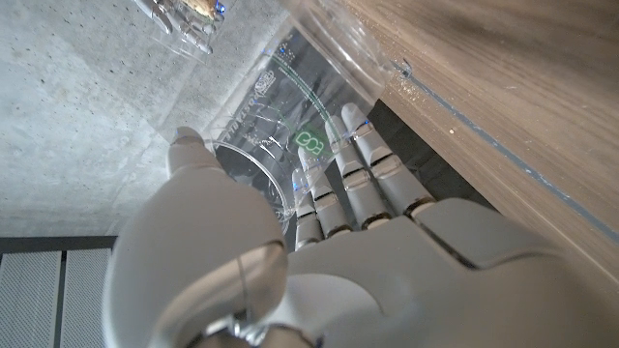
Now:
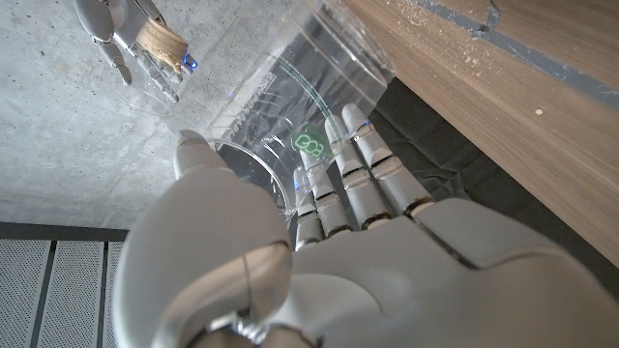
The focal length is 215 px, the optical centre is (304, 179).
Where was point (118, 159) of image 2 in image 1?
[118, 171]
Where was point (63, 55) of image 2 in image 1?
[61, 81]
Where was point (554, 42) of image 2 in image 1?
[441, 92]
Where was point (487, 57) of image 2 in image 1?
[414, 90]
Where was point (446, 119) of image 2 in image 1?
[407, 124]
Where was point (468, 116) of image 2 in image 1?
[419, 125]
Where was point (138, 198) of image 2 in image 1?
[140, 205]
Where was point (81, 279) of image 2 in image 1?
[93, 285]
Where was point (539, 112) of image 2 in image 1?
[452, 131]
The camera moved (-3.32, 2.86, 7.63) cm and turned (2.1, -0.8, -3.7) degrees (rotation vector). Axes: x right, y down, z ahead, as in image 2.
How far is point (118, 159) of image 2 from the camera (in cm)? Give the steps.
Same point in image 1: (118, 171)
Lens distortion: small
Without the rotation = (118, 171) rotated by (-2.1, 0.8, 3.7) degrees = (124, 167)
Parallax in y = 167 - 159 = 8 px, too small to triangulate
Estimated depth ≈ 102.1 cm
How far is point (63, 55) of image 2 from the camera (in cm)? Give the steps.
Same point in image 1: (61, 81)
Lens distortion: small, but non-square pixels can throw off triangulation
Estimated depth ≈ 69.6 cm
